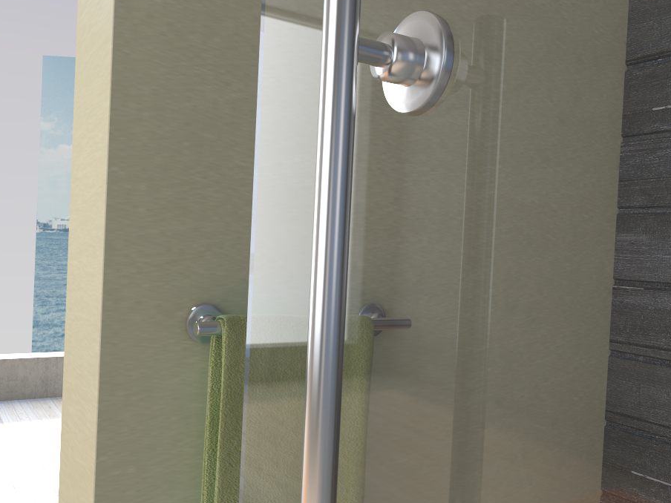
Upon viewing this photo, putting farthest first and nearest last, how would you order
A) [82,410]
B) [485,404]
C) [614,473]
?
[82,410]
[485,404]
[614,473]

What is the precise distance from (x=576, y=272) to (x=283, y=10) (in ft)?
0.92

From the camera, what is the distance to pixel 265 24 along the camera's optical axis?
445 mm

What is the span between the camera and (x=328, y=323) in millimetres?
274

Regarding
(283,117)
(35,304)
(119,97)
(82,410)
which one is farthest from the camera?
(35,304)

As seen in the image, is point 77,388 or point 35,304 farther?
point 35,304

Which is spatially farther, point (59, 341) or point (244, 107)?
point (59, 341)

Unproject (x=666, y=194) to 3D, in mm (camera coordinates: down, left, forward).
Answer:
(-17, -101, 201)

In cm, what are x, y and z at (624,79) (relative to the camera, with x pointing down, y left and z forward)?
(-6, -9, 21)

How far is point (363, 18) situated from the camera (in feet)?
1.13

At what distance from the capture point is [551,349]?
235 mm

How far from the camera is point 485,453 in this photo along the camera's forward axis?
26cm

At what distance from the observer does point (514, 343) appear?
0.25m

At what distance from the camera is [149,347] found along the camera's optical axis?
730mm

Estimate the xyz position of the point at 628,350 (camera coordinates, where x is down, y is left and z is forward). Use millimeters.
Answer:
(32, -94, 210)

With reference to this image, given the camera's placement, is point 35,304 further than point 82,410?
Yes

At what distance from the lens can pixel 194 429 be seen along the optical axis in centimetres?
76

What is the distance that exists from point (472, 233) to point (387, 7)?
130 millimetres

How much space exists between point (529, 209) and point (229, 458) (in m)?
0.56

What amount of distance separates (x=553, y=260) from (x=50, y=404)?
4.30 meters

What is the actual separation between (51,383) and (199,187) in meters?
3.92

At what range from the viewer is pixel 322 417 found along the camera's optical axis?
27cm

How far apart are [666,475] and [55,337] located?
3563 centimetres
